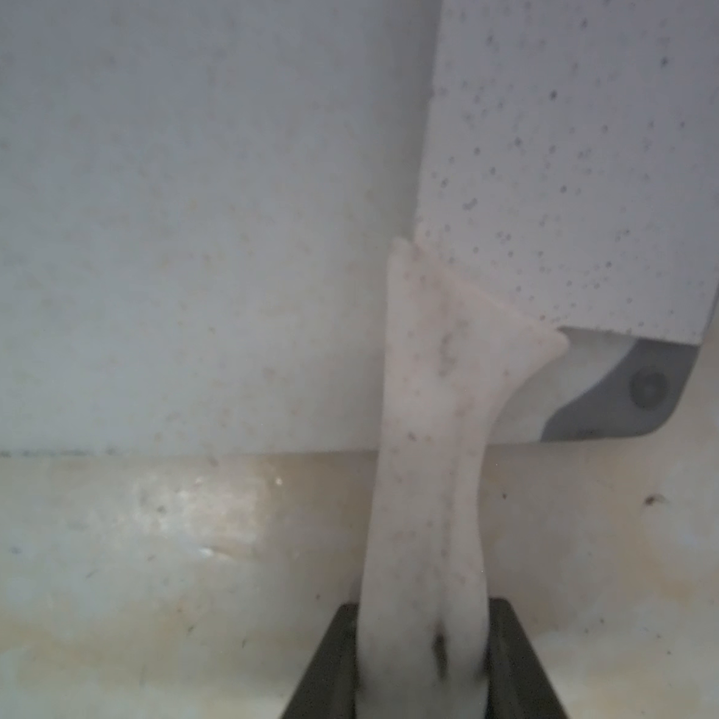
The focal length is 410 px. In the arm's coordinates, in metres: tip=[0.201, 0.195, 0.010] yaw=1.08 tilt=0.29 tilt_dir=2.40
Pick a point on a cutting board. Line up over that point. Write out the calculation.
Cutting board: at (90, 209)
Where the gripper would land: (417, 597)
Offset right in the image ≈ -0.055 m
Offset up in the image ≈ 0.077 m
Image right, in the arm's axes = (cos(yaw), sin(yaw)) = (cos(1.08), sin(1.08)) = (0.471, 0.882)
Image up, in the arm's axes = (-sin(yaw), cos(yaw)) = (-0.882, 0.471)
Move = offset right × image right + offset up × image up = -0.055 × (0.471, 0.882) + 0.077 × (-0.882, 0.471) = (-0.094, -0.012) m
Target = tip + move = (0.201, 0.195) + (-0.094, -0.012) = (0.107, 0.183) m
Length of the move = √((-0.094)² + (-0.012)²) = 0.095 m
Lined up before moving (within 0.02 m)? 0.095 ≥ 0.02, so no
